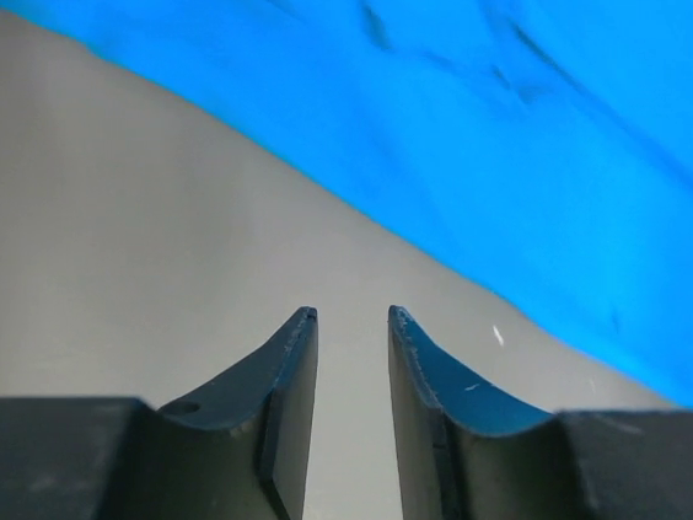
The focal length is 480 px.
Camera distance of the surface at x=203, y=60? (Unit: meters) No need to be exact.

0.21 m or so.

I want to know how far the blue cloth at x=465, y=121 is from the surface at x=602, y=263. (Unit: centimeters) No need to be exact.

That's roughly 12 cm.

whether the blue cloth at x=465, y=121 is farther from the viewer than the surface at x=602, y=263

No.

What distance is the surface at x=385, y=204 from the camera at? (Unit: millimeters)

Roughly 238 mm.

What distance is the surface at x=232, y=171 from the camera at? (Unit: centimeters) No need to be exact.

Depth: 23 cm.

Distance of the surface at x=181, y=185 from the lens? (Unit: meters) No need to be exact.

It's 0.22 m away.

